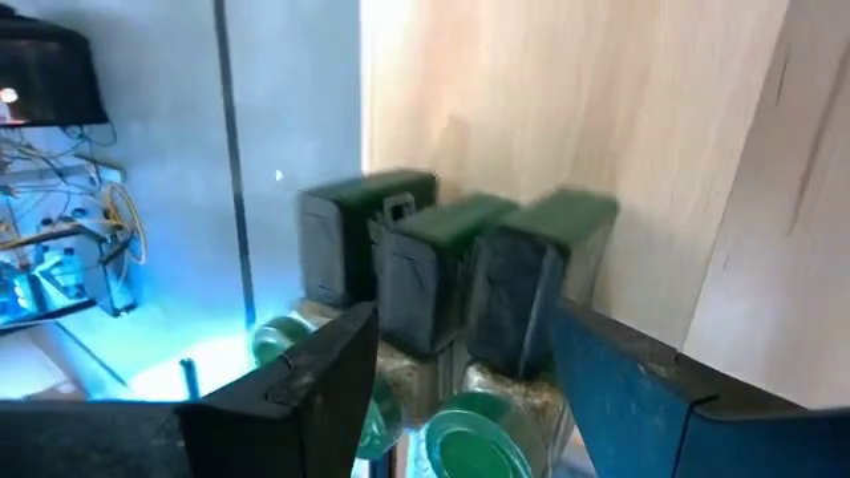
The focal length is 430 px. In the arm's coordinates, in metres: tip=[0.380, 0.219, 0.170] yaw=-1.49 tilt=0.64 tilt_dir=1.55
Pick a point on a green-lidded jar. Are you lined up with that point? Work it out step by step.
Green-lidded jar: pixel (482, 436)
Spot straight below the gripper: (546, 263)
Offset right in the picture ~ -0.009 m
Offset up in the picture ~ -0.058 m
Picture right, in the arm's axes = (cos(yaw), sin(yaw)) = (cos(-1.49), sin(-1.49)) = (0.081, -0.997)
Picture up, in the arm's axes = (-sin(yaw), cos(yaw)) = (0.997, 0.081)
Move = offset right * picture right + offset up * picture up = -0.009 * (0.081, -0.997) + (-0.058) * (0.997, 0.081) = (-0.059, 0.004) m
Target = tip + move = (0.380, 0.219) + (-0.059, 0.004) = (0.321, 0.223) m
Length of the move = sqrt((-0.059)**2 + 0.004**2) = 0.059 m
Lined up (within 0.02 m)? 0.059 >= 0.02, so no
